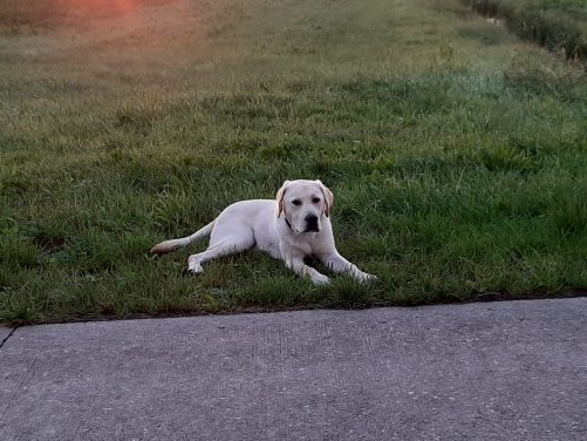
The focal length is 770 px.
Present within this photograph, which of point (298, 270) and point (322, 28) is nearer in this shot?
point (298, 270)

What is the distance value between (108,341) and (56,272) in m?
1.14

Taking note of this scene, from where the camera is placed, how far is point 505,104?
9.37 metres

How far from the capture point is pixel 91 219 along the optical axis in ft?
19.3

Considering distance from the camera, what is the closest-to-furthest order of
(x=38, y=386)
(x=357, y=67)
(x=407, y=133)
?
(x=38, y=386)
(x=407, y=133)
(x=357, y=67)

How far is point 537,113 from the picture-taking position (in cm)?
896

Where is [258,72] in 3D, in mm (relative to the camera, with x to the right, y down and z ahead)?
(-605, -2550, 13284)

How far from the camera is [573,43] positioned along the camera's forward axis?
1482cm

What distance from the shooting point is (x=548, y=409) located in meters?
3.22

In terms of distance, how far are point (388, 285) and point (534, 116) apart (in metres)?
4.97

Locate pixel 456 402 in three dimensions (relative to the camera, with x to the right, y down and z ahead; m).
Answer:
(0.69, 0.77, 3.29)

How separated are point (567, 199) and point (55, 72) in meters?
11.0

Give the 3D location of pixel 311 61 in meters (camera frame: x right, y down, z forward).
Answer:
(0.33, -3.02, 14.69)

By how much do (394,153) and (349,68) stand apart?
573 cm

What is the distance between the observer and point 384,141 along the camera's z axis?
771 centimetres

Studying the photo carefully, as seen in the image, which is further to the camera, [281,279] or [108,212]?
[108,212]

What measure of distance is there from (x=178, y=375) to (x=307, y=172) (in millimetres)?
3497

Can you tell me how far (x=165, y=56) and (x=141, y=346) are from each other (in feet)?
41.5

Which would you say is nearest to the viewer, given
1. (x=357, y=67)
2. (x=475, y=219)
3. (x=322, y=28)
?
(x=475, y=219)

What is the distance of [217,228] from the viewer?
17.7 ft

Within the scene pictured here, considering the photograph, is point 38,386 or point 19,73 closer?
point 38,386

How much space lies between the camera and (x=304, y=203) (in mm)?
4942

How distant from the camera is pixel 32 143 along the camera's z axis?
826 cm
